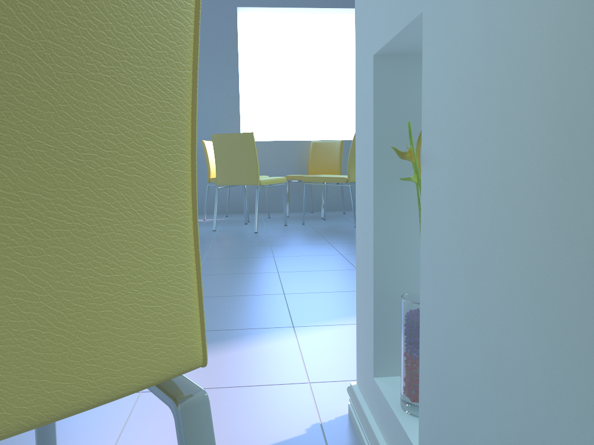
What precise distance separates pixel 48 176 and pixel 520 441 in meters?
0.35

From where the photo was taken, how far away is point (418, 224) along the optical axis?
2.59 ft

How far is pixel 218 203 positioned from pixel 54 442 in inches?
176

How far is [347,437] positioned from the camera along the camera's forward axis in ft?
2.88

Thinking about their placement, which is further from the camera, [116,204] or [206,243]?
[206,243]

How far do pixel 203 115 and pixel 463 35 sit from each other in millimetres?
4733

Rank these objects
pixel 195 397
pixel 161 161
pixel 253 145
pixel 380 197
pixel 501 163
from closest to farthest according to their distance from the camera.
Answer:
pixel 161 161 < pixel 195 397 < pixel 501 163 < pixel 380 197 < pixel 253 145

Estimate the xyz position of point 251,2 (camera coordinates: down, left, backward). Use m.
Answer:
(-2.10, 0.43, -4.90)

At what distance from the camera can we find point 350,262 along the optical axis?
2.46 m

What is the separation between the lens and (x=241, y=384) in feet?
3.60

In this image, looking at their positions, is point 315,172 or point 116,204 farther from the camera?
point 315,172

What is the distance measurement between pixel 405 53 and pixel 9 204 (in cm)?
63

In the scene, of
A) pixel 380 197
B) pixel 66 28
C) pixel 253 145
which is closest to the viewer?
pixel 66 28

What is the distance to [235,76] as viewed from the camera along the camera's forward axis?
497 centimetres

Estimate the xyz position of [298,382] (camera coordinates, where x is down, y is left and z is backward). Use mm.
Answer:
(343, -3, -1104)

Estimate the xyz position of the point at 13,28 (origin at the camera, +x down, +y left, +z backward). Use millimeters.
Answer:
(-85, 125, -226)

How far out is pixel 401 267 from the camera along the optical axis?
0.79 metres

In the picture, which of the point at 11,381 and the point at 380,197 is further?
the point at 380,197

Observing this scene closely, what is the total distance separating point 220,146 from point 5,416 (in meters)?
3.49

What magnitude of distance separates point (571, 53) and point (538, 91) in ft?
0.12

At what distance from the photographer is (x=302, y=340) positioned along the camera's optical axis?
1.36 meters

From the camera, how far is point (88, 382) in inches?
10.7

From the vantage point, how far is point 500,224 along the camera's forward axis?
1.26 feet
